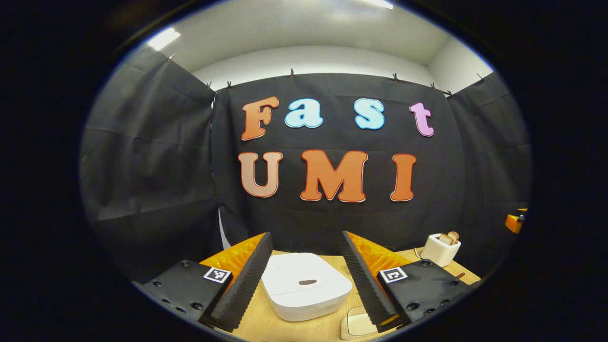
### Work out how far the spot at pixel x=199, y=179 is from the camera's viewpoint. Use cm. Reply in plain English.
The distance from the camera to the spot at pixel x=199, y=179 is 84.3 cm.

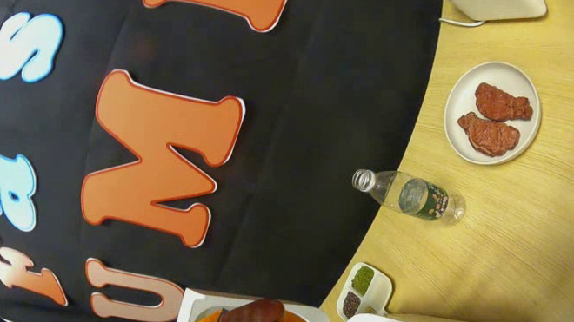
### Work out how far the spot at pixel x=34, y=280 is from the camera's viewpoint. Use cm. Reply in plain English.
The distance from the camera to the spot at pixel x=34, y=280 is 51.2 cm.

